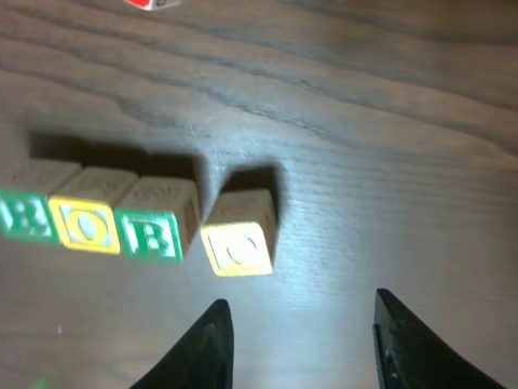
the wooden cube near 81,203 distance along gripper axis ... 70 mm
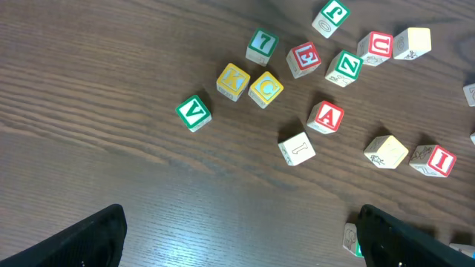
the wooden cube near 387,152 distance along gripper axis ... 176 mm
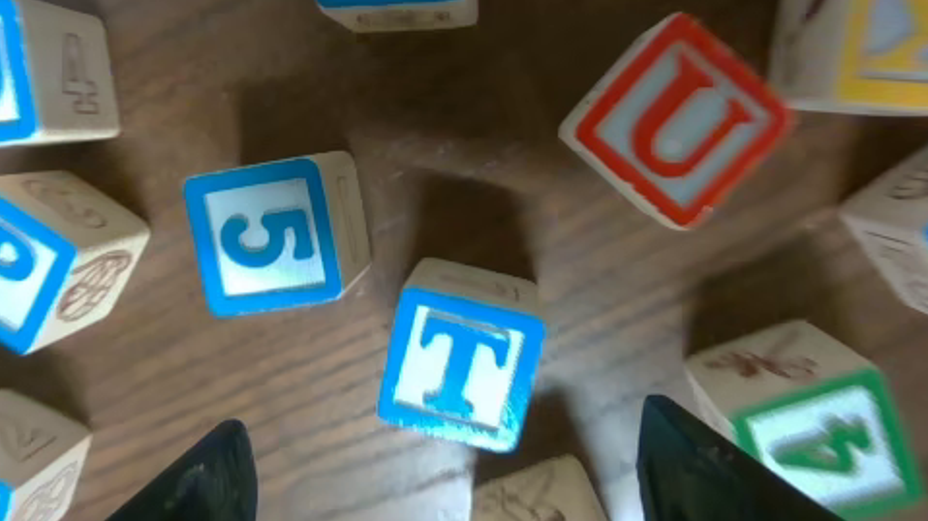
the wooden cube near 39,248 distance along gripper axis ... 49 mm
